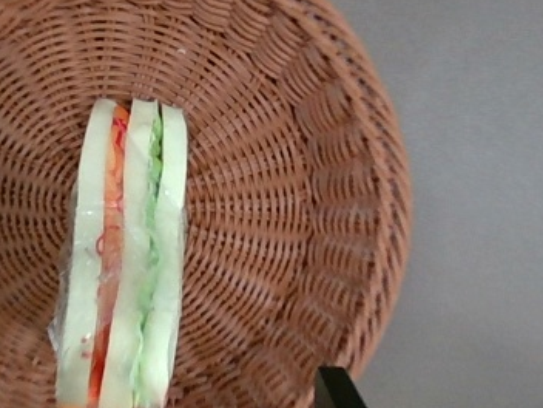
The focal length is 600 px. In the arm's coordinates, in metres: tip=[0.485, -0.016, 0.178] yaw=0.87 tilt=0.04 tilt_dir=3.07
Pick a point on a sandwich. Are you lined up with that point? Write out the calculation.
Sandwich: at (128, 254)
Going straight down, the gripper lands at: (162, 279)
Error right in the picture ≈ -0.015 m
Error up in the picture ≈ 0.011 m
Picture right, in the arm's axes = (cos(yaw), sin(yaw)) = (cos(0.87), sin(0.87)) = (0.645, 0.764)
Picture up, in the arm's axes = (-sin(yaw), cos(yaw)) = (-0.764, 0.645)
Move = error right * picture right + error up * picture up = -0.015 * (0.645, 0.764) + 0.011 * (-0.764, 0.645) = (-0.018, -0.004) m
Goal = tip + move = (0.485, -0.016) + (-0.018, -0.004) = (0.467, -0.020) m
Distance to move = sqrt((-0.018)^2 + (-0.004)^2) = 0.018 m
Lined up (within 0.02 m)? 0.018 < 0.02, so yes
